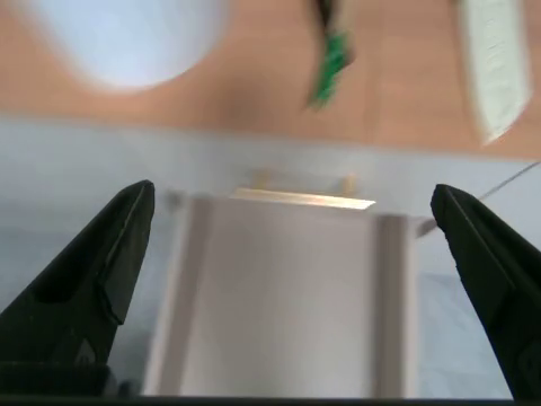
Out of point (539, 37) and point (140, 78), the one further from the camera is point (539, 37).
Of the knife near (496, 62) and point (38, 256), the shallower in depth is the knife near (496, 62).
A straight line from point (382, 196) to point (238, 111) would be 20.1 cm long.
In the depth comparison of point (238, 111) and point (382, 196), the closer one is point (238, 111).
